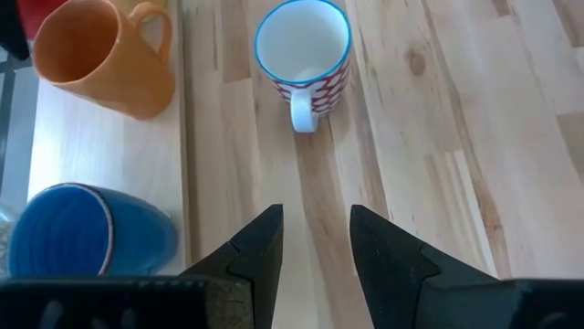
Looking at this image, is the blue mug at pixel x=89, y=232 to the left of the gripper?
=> yep
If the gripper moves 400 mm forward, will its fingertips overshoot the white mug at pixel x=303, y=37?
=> yep
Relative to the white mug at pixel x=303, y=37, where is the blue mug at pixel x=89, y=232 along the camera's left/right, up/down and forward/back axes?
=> left 188 mm / down 181 mm / back 25 mm
